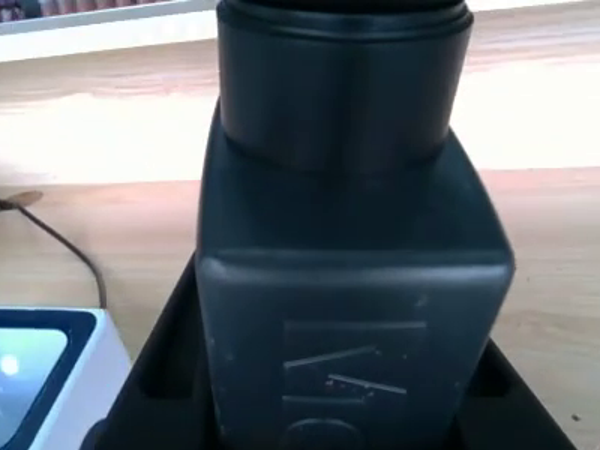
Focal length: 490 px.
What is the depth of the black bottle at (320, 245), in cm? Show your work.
Physical size: about 3.5 cm
Edge pixels: (198, 245), (507, 245)
Size in the image = 507 - 198 = 309 px
Distance = focal length * physical size / size in the image = 490 * 3.5 / 309 = 5.6 cm
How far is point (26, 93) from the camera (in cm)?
51.2
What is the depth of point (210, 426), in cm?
7.7
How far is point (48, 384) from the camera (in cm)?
21.3
